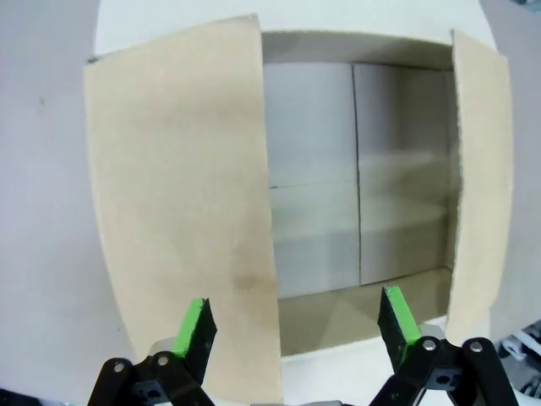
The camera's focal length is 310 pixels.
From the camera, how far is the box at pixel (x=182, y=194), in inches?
6.4 in.
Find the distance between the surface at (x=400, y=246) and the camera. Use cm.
33.8 cm.
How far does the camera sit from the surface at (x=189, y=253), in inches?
6.7 in.
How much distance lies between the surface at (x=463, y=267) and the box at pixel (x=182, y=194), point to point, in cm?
19.6 cm.
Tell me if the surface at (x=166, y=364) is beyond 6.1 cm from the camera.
Yes.
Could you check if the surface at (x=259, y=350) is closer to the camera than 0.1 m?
No.
